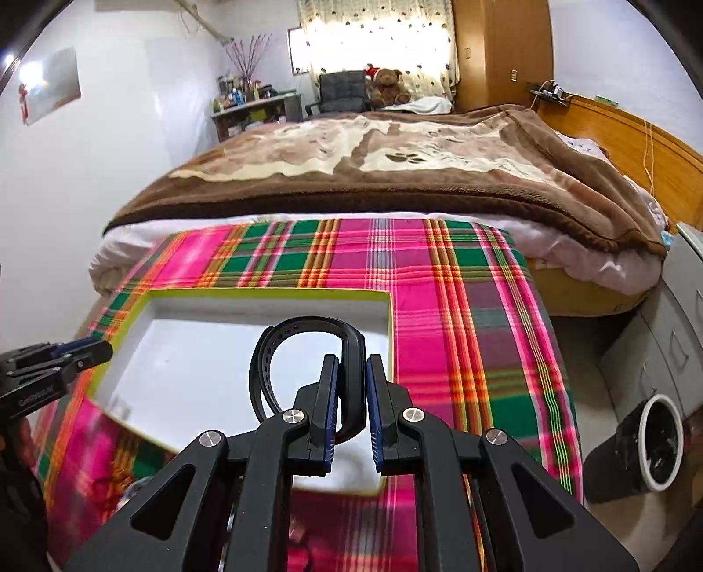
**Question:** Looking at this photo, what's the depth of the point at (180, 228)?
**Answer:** 51.5 centimetres

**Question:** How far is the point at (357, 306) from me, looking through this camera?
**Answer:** 22.5 centimetres

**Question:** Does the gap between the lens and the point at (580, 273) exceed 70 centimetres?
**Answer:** No

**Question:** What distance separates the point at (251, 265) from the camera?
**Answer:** 31.6 centimetres

